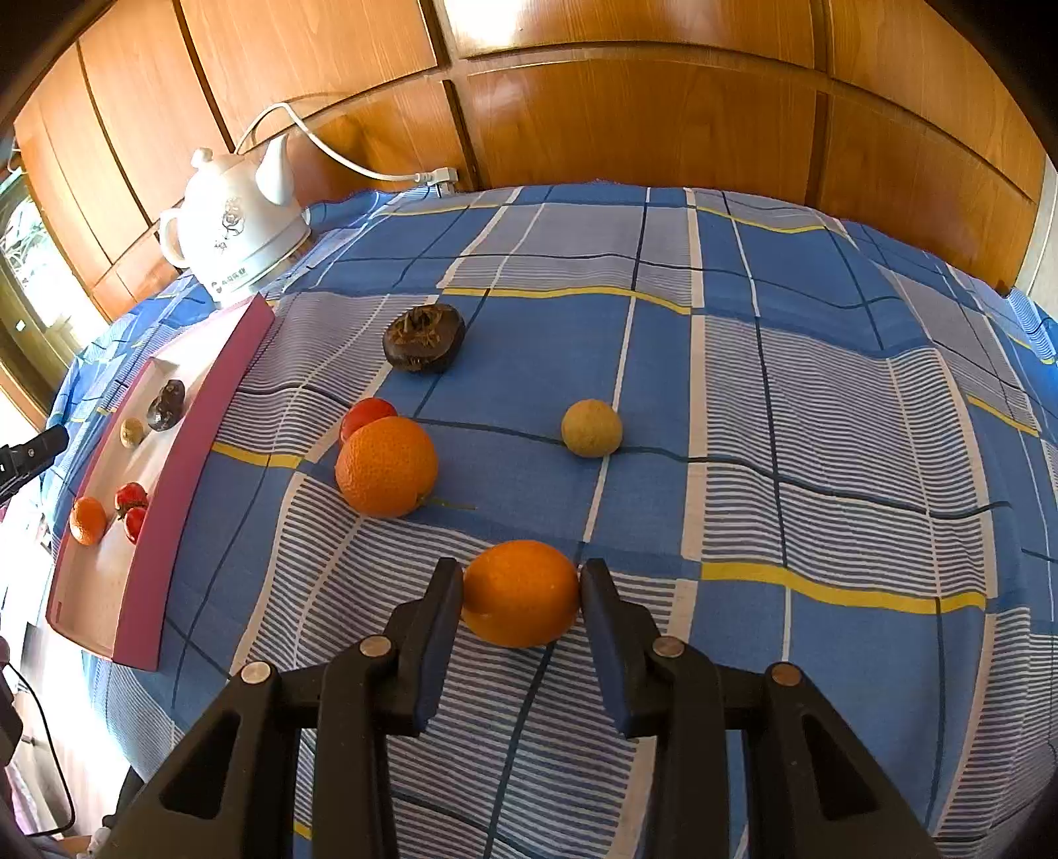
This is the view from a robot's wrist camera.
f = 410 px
If this photo were turned upside down, would the dark brown fruit at <424, 336> show up to the left or right of the small yellow fruit at <591, 428>? right
To check whether a tray fits between them, you run a ruler from the small yellow fruit at <591, 428> toward the dark brown fruit at <424, 336>. Which way in the picture does it point, right or left? left
Starting at the middle of the photo, does the path to the blue checked cloth at <827, 397> head away from or towards the right border? towards
Compared with the bigger orange at <386, 466>, does the dark brown fruit at <424, 336> have more room between it and the photo's top edge? no
